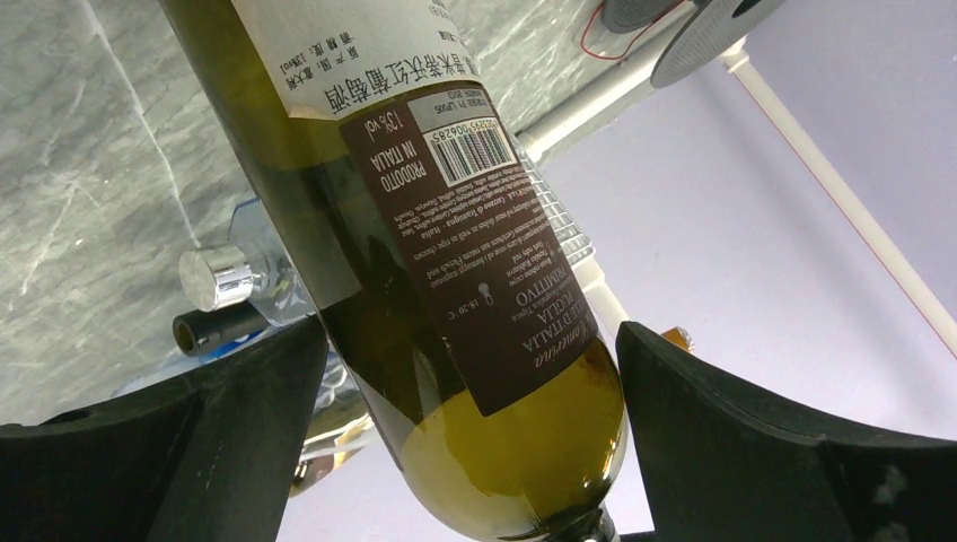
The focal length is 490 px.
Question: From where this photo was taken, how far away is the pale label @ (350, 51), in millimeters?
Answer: 107

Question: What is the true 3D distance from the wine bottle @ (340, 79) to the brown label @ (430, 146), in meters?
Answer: 0.024

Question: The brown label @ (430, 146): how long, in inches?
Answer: 2.8

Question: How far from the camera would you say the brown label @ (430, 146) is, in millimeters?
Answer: 108

